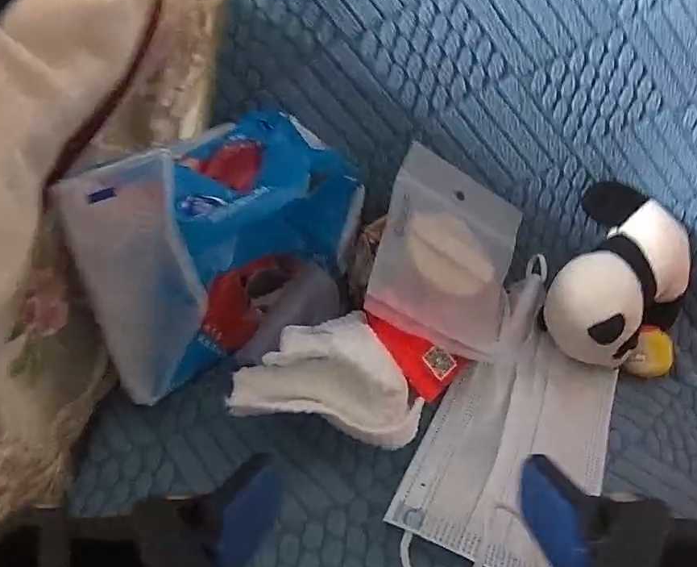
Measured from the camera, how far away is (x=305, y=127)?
34.6 centimetres

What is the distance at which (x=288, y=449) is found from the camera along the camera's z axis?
29.2 centimetres

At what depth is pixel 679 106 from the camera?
31.4 cm

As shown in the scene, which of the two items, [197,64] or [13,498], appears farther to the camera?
[197,64]

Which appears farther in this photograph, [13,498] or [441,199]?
[441,199]

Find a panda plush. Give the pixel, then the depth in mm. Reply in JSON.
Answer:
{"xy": [622, 281], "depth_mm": 316}

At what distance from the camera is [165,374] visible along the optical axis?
290mm

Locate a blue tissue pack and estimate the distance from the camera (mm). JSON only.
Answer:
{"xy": [211, 273], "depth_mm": 260}

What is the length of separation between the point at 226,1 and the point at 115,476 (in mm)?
251

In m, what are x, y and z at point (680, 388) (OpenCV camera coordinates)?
(0.214, 0.065, 0.350)

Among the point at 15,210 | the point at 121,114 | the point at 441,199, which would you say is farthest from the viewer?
the point at 441,199

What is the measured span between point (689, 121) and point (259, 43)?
25.4cm

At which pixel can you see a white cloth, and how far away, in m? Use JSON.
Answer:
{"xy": [339, 376], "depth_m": 0.278}

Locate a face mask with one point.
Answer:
(508, 458)

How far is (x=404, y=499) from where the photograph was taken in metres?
0.27

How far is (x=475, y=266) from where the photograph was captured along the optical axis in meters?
0.33

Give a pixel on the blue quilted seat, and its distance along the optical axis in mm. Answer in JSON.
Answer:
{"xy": [323, 529], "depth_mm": 264}

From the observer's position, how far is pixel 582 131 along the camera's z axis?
341 mm

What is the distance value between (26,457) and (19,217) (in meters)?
0.10

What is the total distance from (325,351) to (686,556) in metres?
0.21

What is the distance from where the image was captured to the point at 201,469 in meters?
0.28

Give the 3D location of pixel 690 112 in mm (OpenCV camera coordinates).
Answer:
(201, -107, 315)
